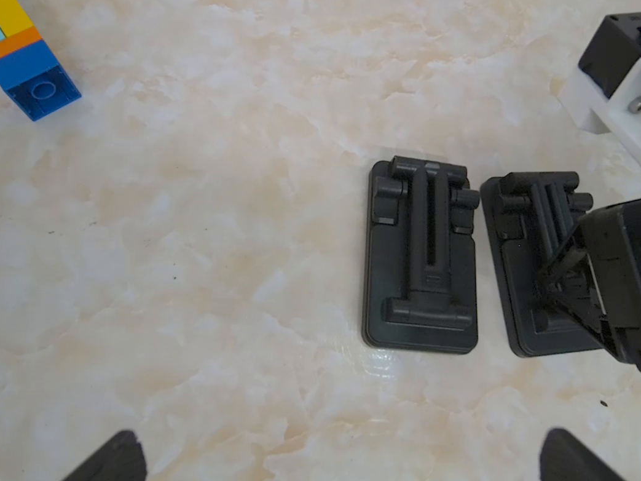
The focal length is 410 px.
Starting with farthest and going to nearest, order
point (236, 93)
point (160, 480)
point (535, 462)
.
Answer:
point (236, 93), point (535, 462), point (160, 480)

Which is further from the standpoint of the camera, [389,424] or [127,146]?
[127,146]

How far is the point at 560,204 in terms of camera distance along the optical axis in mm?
263

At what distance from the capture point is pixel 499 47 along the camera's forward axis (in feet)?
1.060

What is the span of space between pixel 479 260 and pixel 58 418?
0.258 meters

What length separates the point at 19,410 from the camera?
22.5 centimetres

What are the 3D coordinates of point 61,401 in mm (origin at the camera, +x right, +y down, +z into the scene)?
(-134, 78, 228)

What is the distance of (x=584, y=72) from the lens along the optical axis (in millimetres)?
187

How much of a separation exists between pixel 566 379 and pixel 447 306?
0.325 feet

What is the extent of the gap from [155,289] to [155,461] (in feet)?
0.277

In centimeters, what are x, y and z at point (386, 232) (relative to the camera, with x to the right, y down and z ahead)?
(4.2, -0.5, 25.5)

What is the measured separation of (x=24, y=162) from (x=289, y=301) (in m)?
0.176

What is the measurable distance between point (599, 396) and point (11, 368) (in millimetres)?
343

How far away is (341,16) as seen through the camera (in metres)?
0.312

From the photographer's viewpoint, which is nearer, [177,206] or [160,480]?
[160,480]

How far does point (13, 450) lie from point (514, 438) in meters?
0.271

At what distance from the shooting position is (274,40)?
299mm

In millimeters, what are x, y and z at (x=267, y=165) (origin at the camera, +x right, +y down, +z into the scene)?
(-34, -47, 274)

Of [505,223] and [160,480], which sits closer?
[160,480]

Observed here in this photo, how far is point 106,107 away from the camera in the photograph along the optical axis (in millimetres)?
271

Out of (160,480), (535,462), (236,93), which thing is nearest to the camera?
(160,480)

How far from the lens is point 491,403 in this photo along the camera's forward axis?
0.825 feet

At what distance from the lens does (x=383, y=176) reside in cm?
26.9
